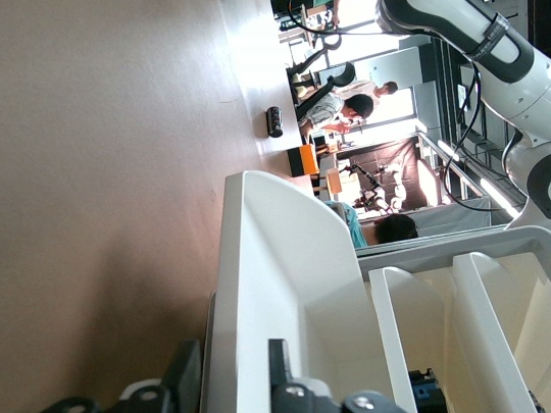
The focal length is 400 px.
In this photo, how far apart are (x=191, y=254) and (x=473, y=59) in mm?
498

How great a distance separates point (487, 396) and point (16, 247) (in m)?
0.32

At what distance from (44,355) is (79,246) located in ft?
0.19

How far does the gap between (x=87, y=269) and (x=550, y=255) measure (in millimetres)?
326

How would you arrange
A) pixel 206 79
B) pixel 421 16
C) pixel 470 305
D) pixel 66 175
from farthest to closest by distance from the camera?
pixel 421 16
pixel 206 79
pixel 470 305
pixel 66 175

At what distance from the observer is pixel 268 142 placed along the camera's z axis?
0.82 m

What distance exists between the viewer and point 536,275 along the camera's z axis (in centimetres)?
32.4

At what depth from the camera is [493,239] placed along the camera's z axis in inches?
12.62

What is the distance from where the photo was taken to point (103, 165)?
24.5cm

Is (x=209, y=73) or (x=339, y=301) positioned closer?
(x=339, y=301)

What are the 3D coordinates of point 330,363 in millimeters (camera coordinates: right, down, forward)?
(45, 132, 331)

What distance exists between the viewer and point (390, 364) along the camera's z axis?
0.27 meters

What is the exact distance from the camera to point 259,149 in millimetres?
711

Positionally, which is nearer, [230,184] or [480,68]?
[230,184]

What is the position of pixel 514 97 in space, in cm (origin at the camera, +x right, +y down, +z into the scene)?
(35.4, -16.2, 60.0)

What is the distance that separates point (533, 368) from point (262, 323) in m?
0.27

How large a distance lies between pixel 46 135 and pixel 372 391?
10.91 inches

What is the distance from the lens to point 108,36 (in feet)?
0.92

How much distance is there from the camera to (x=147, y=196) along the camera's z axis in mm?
291

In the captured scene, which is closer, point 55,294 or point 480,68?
point 55,294

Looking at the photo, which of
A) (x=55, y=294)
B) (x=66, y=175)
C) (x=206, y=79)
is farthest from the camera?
(x=206, y=79)

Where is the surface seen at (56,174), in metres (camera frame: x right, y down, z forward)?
(-0.116, -0.017, 0.203)

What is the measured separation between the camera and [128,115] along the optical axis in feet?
0.94
